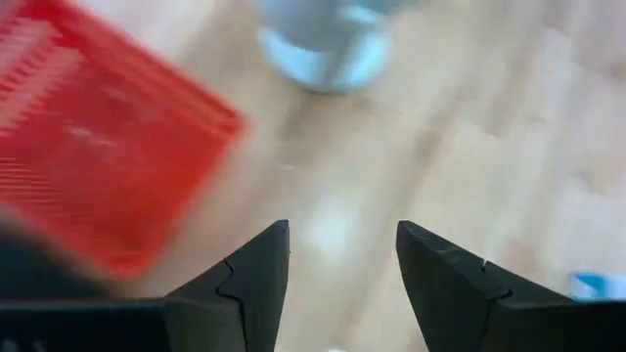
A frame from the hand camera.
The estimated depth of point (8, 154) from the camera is 0.217 meters.
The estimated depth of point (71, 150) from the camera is 0.225 meters.
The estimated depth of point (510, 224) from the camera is 0.286 meters.
